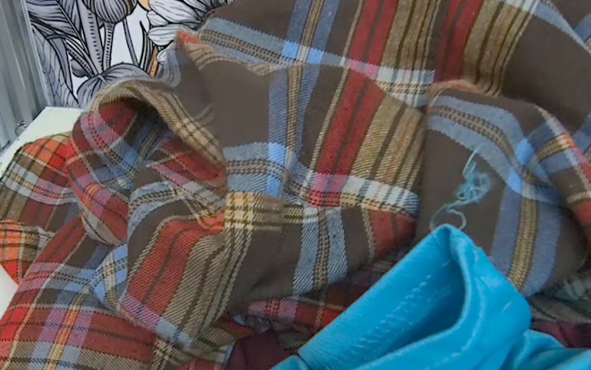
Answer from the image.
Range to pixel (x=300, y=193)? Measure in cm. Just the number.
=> 19.9
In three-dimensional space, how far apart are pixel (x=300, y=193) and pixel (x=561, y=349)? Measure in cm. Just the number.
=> 12.1
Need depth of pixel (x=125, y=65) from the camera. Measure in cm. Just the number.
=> 46.8
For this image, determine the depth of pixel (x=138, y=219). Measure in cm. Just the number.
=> 19.3
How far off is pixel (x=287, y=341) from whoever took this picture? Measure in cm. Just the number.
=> 23.4
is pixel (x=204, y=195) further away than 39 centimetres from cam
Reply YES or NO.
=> NO.
